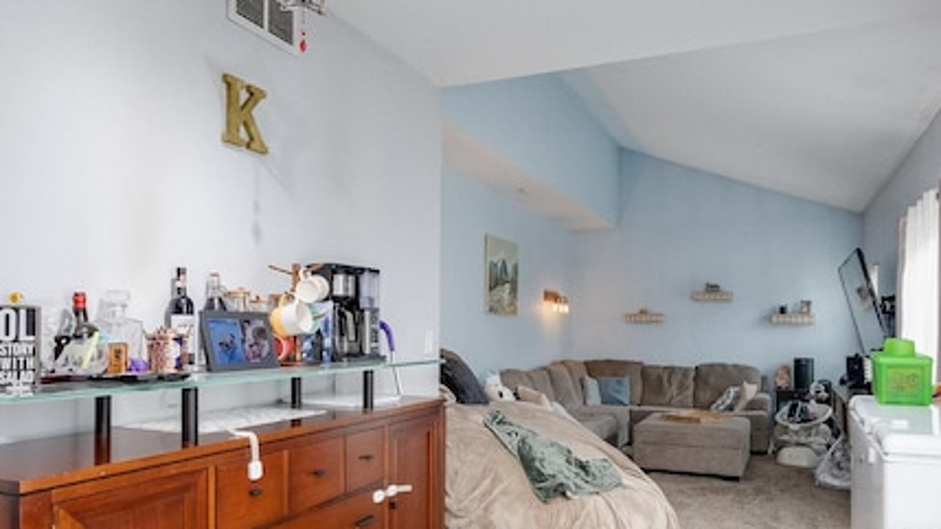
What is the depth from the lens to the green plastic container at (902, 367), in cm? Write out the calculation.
Edge pixels: (902, 338), (902, 405)
Real size across the line of sight ~ 21.3 cm
Size in pixels = 405 - 338 = 67 px
Focal length ~ 670 px
Depth = focal length * real size / size in pixels = 670 * 21.3 / 67 = 213.0 cm
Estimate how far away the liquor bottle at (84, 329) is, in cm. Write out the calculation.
Edge pixels: (84, 292), (84, 375)
Real size across the line of sight ~ 20.4 cm
Size in pixels = 375 - 292 = 83 px
Depth = focal length * real size / size in pixels = 670 * 20.4 / 83 = 164.7 cm
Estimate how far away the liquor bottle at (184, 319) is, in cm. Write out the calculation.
Edge pixels: (178, 267), (183, 371)
Real size across the line of sight ~ 31.1 cm
Size in pixels = sqrt((183 - 178)**2 + (371 - 267)**2) = 104 px
Depth = focal length * real size / size in pixels = 670 * 31.1 / 104 = 200.4 cm
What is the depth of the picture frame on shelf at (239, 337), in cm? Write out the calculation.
Edge pixels: (200, 340), (275, 340)
Real size across the line of sight ~ 21.6 cm
Size in pixels = 275 - 200 = 75 px
Depth = focal length * real size / size in pixels = 670 * 21.6 / 75 = 193.0 cm
